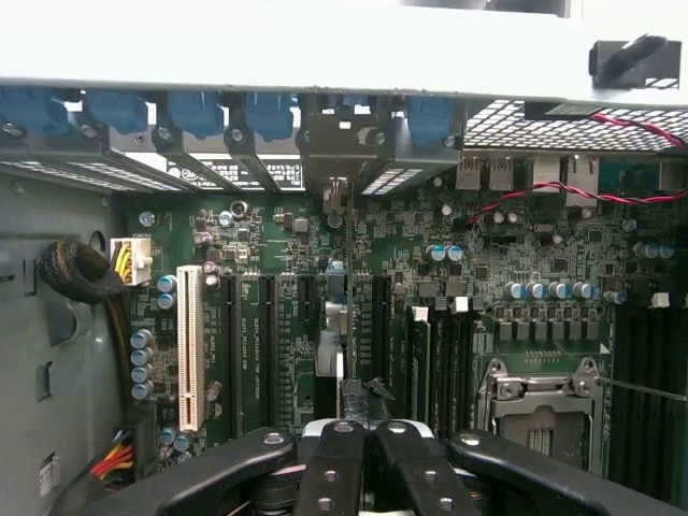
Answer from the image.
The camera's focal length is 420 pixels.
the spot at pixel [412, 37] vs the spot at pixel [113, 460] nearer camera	spot at pixel [412, 37]
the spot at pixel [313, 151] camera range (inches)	4.8
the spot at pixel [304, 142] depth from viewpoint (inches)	4.8
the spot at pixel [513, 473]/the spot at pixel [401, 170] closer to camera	spot at pixel [513, 473]
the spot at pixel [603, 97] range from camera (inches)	3.4
